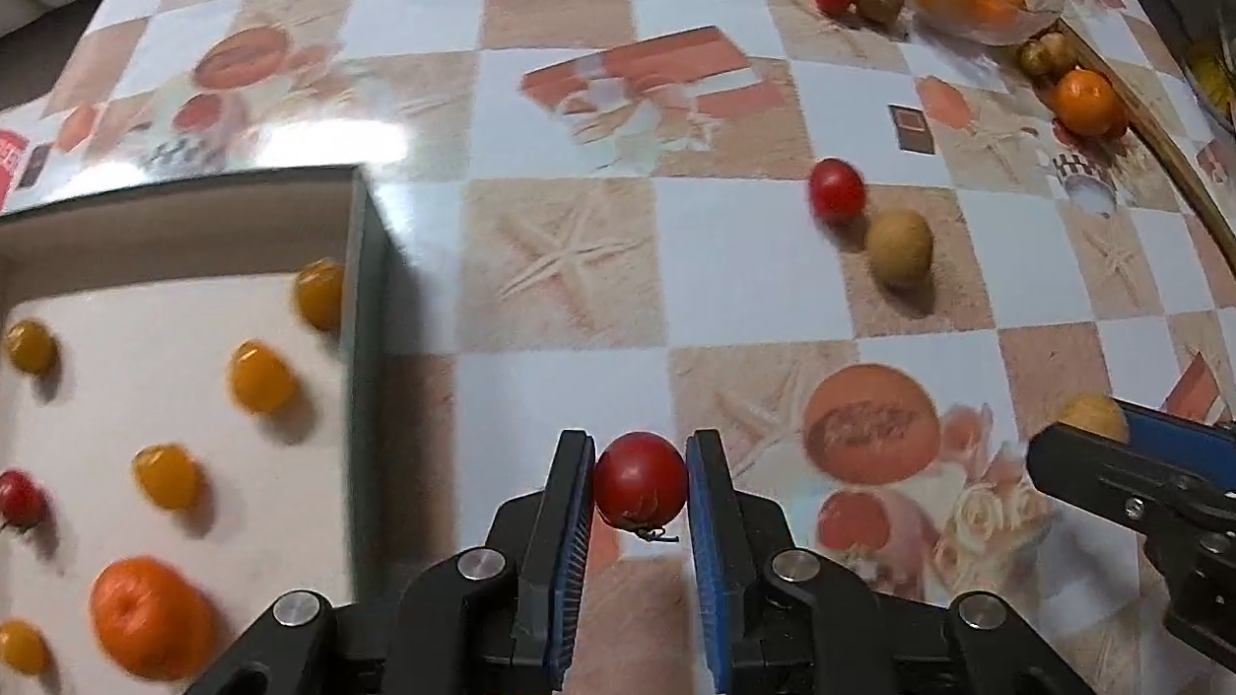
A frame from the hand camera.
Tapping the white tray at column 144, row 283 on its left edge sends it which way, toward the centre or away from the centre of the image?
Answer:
toward the centre
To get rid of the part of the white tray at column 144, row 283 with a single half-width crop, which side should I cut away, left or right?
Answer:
left
